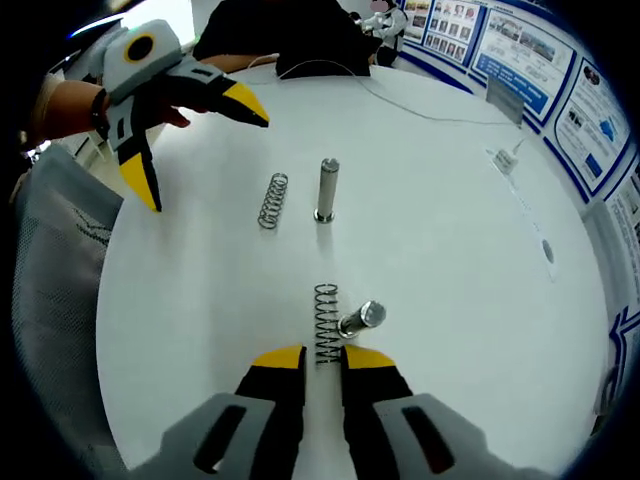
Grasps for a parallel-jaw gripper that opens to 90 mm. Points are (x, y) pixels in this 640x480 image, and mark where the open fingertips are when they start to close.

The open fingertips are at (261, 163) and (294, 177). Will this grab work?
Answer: No

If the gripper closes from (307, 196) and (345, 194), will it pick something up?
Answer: Yes

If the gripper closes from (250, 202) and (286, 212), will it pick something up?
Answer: No

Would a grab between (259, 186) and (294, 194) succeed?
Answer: Yes

